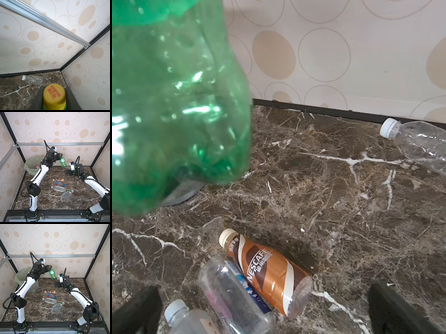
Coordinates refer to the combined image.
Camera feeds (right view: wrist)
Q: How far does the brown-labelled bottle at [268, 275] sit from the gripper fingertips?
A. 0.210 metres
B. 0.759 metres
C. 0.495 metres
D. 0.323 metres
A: A.
